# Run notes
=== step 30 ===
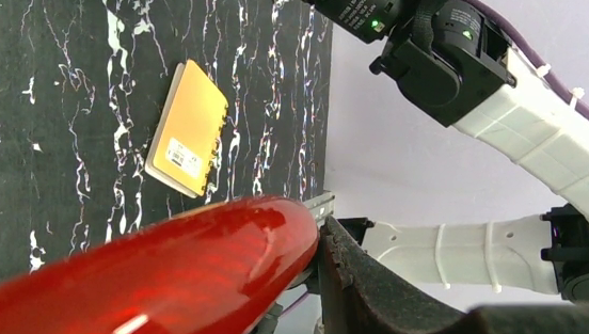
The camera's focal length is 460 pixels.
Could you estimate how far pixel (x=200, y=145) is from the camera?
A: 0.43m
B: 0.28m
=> A
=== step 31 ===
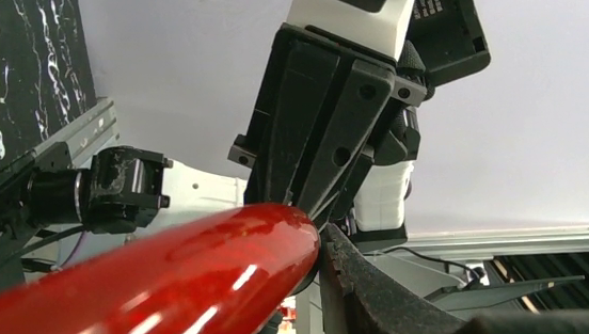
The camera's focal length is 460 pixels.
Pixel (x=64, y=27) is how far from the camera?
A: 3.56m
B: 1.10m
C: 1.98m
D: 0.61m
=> D
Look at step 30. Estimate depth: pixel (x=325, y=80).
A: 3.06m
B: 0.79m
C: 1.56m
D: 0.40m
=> B
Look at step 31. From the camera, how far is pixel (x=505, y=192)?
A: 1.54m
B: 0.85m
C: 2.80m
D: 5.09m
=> B
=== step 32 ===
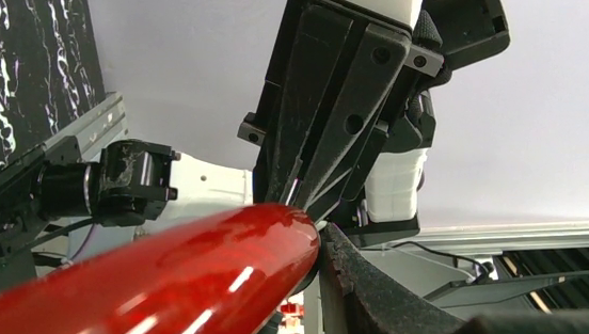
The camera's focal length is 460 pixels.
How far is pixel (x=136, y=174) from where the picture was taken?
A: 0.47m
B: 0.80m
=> A
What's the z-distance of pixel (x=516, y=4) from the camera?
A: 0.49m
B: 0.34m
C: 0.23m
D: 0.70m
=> D
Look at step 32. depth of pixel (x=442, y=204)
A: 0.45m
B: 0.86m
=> B
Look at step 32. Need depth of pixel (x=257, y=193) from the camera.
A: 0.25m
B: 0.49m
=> A
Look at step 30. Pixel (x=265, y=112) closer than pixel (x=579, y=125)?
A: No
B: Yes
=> A
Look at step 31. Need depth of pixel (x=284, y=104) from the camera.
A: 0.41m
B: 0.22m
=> B
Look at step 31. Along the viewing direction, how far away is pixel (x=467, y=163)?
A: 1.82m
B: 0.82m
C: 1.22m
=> B
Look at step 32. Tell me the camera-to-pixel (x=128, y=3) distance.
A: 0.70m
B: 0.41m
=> A
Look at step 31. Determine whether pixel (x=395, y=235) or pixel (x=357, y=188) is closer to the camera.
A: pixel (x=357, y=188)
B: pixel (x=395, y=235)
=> A
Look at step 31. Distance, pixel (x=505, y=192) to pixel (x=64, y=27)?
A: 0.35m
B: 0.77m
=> B
